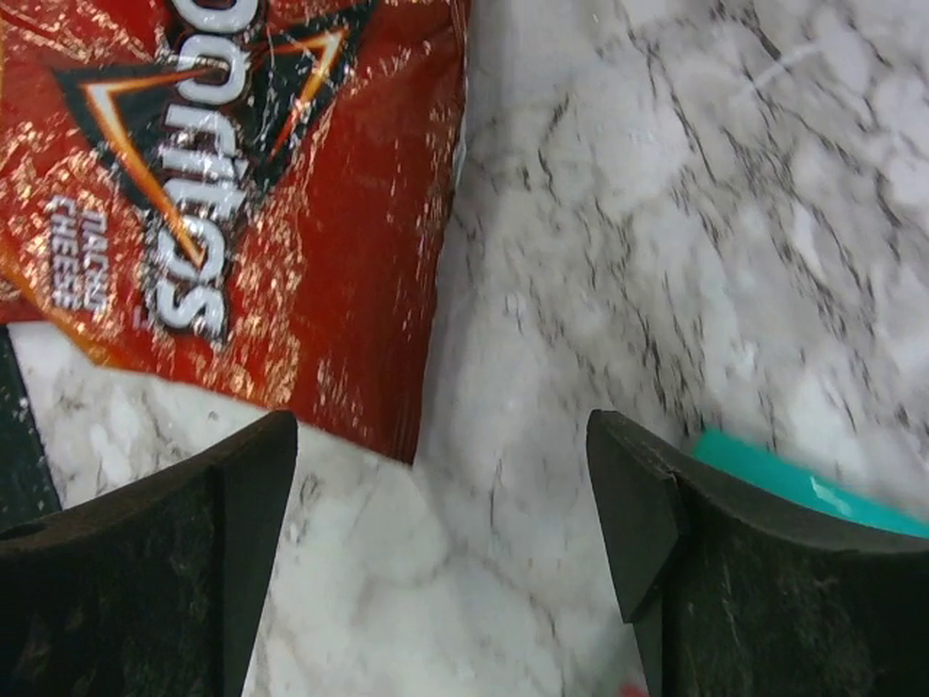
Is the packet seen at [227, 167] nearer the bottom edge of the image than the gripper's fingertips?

No.

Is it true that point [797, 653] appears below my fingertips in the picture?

Yes.

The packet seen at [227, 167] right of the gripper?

No.

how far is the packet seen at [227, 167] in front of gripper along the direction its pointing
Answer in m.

0.082m.

